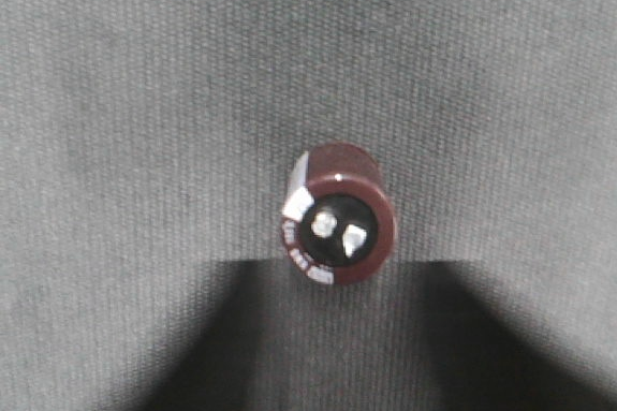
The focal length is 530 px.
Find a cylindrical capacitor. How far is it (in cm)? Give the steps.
Location: (337, 215)
Opposite edges: (282, 232), (386, 197)
Size in the image = √((386 − 282)² + (232 − 197)²) = 110 px
True size ≈ 2.6 cm
Distance from the camera = focal length × true size ÷ size in the image = 530 × 2.6 ÷ 110 = 12.5 cm
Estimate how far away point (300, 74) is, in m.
0.158
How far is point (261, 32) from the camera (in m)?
0.155
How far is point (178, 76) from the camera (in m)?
0.156
